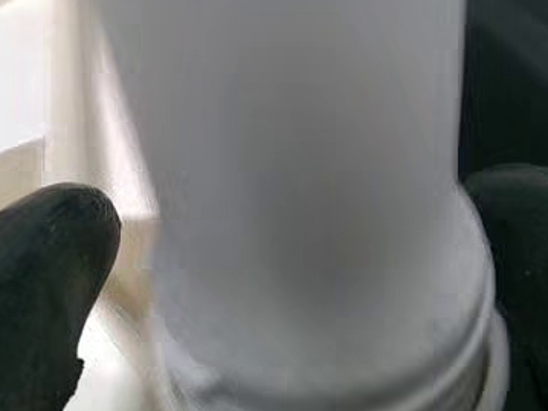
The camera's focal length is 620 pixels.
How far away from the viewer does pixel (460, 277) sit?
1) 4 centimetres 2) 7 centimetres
2
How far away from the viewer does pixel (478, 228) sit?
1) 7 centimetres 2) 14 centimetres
1
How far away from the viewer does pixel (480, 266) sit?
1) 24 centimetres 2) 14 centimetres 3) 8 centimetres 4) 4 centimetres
3
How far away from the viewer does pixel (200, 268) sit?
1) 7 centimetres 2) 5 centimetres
1
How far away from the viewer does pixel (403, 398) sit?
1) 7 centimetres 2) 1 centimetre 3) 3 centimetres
1
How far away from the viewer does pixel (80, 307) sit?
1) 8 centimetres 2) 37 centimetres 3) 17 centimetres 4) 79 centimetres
1
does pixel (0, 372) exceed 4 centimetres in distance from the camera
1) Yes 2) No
1
